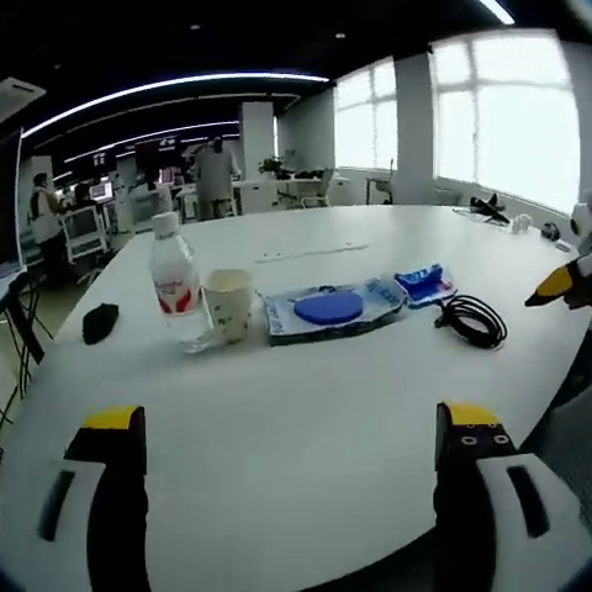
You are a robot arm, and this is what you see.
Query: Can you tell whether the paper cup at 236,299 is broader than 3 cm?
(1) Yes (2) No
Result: 1
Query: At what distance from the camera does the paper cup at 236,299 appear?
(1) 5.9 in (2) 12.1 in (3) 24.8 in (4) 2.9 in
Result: 2
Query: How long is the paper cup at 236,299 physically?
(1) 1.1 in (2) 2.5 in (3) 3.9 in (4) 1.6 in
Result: 3
